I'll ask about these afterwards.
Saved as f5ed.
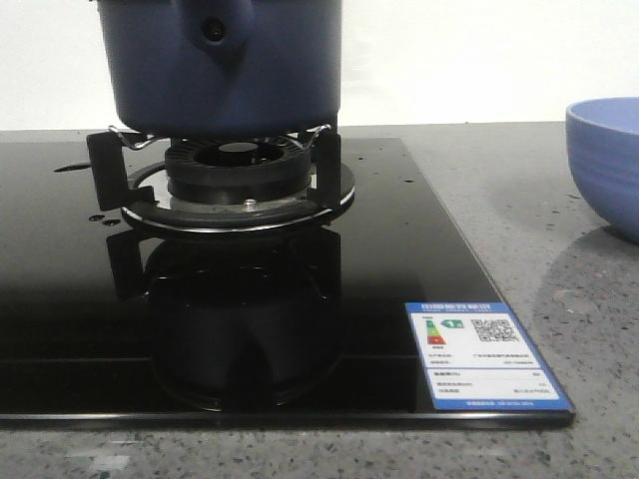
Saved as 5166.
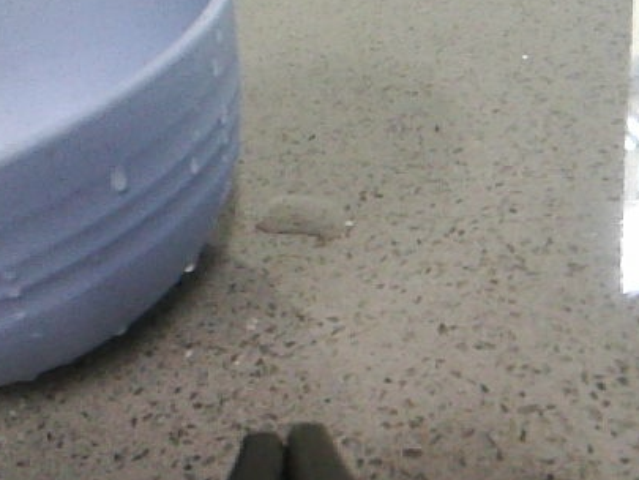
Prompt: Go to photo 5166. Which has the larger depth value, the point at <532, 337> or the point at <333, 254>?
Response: the point at <333, 254>

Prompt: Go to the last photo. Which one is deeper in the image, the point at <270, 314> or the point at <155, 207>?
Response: the point at <270, 314>

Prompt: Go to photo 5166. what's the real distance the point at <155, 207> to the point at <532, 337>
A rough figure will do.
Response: 87 mm

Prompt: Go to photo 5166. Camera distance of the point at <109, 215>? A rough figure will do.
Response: 144 mm

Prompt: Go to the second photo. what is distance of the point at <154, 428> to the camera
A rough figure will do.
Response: 173 mm

